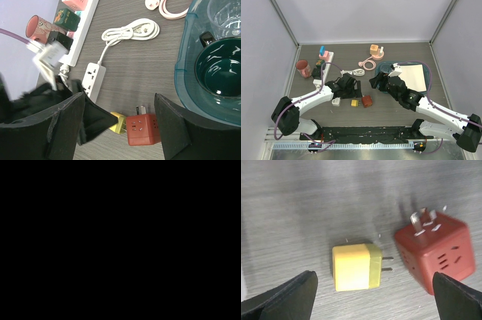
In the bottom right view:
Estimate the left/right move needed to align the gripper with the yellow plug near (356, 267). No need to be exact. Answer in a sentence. Laterally, the yellow plug near (356, 267) lies away from the gripper tips by 2 centimetres to the left.
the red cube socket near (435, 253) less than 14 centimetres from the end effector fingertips Yep
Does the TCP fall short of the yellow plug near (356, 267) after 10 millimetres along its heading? Yep
